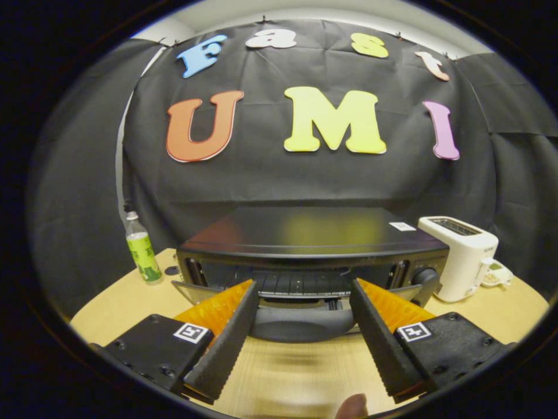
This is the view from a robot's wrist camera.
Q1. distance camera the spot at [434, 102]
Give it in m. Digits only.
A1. 0.429

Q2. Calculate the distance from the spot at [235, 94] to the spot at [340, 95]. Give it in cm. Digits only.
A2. 37.0

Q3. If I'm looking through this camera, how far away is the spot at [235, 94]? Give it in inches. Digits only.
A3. 20.9

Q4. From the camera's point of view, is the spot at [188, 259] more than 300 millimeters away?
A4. No.

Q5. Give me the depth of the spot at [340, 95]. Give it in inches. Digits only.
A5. 19.9

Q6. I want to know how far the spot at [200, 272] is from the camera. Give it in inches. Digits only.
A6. 8.0

